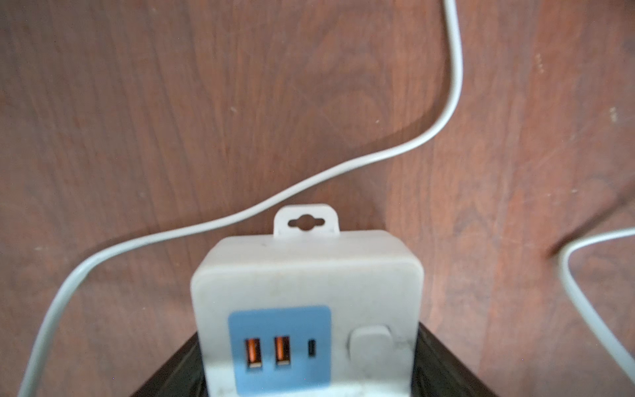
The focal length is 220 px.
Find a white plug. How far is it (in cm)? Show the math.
Position in the image: (307, 302)
Edges: (192, 300), (420, 300)
Apparent size = 420 - 192 = 228 px
True size ≈ 6.9 cm
Distance = focal length · true size / apparent size = 220 · 6.9 / 228 = 6.7 cm
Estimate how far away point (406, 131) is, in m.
0.090
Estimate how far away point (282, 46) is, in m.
0.080
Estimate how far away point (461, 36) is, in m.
0.083
